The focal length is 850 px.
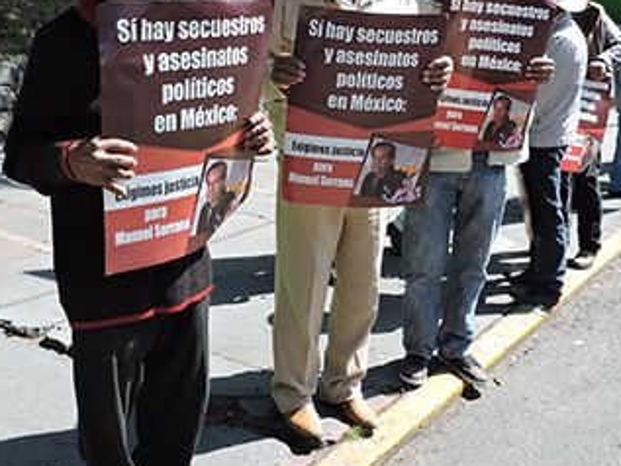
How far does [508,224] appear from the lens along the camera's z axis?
284 inches

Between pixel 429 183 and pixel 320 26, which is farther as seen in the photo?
pixel 429 183

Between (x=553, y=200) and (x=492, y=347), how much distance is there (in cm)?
104

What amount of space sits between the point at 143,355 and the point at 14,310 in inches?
86.0

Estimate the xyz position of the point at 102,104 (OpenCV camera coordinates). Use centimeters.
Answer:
(-55, -34, 223)

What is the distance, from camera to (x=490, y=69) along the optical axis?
3.92 m

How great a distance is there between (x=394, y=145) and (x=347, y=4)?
1.94ft

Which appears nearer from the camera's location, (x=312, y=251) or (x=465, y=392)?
(x=312, y=251)

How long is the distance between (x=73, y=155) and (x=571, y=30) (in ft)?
12.0

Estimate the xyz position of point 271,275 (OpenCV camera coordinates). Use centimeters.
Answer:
(-26, 27, 554)

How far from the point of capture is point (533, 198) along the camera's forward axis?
5203 millimetres

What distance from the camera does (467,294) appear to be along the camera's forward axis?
4.16m

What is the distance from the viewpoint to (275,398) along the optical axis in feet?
11.8

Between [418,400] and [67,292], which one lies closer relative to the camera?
[67,292]

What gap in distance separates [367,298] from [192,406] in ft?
3.55

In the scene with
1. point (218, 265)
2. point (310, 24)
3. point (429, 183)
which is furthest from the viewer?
point (218, 265)

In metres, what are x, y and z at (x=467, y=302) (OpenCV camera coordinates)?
(0.77, 0.34, 4.19)

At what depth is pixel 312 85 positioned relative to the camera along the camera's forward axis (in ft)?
10.5

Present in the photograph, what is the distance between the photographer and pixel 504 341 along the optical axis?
4.79 m

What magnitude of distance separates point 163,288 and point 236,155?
0.49 m

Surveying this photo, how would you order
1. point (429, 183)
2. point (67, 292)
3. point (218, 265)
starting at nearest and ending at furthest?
point (67, 292) < point (429, 183) < point (218, 265)

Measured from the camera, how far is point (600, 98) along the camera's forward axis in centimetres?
596

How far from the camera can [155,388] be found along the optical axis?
2.75 m
